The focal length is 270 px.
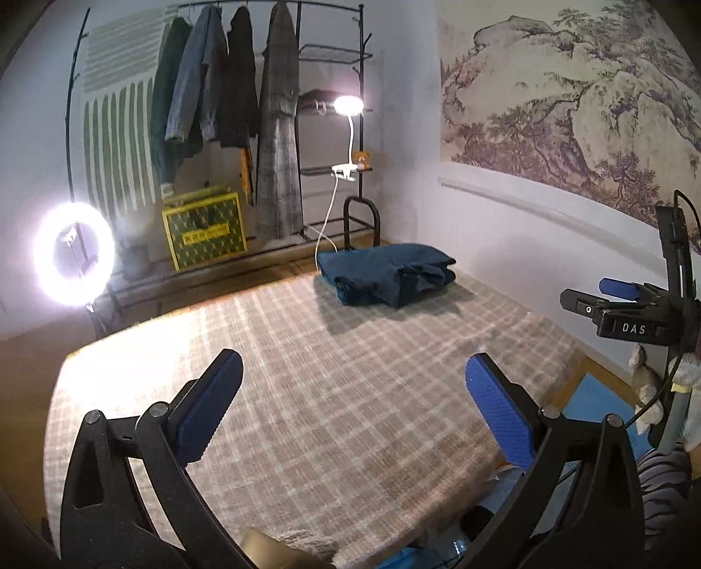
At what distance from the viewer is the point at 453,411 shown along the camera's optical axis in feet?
1.232

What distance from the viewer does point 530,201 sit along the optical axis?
92.7 cm

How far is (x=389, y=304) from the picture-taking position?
649 millimetres

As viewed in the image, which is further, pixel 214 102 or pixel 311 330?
pixel 214 102

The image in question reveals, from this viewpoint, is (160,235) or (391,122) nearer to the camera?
(160,235)

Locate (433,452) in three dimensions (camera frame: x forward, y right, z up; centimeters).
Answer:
(31.4, 11.5, -24.7)

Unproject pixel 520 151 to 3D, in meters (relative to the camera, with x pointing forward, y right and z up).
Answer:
(0.881, 0.707, 0.536)

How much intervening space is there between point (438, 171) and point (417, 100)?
45.7 centimetres

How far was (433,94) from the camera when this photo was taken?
45.64 inches

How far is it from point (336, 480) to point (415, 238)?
1546 millimetres

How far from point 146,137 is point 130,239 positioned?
0.449 m

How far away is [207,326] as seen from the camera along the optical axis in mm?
556

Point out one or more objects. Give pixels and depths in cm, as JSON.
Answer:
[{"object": "dark blue garment", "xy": [385, 273], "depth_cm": 66.0}, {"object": "plaid blanket", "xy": [307, 394], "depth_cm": 41.4}]

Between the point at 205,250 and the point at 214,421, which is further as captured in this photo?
the point at 205,250

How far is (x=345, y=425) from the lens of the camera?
1.188ft

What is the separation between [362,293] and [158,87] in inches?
37.07

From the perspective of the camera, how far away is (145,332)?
0.514m

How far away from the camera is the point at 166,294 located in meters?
1.215
